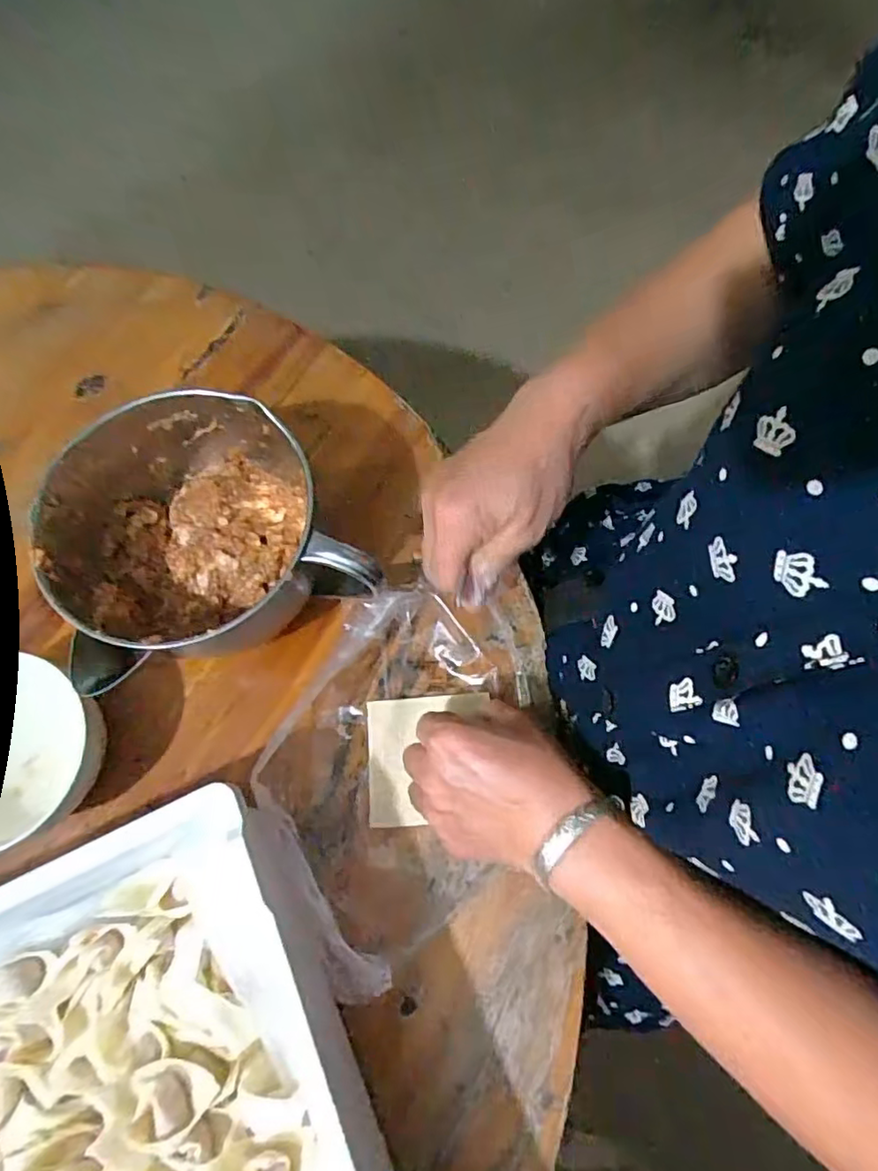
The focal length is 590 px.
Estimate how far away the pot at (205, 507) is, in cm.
38.7
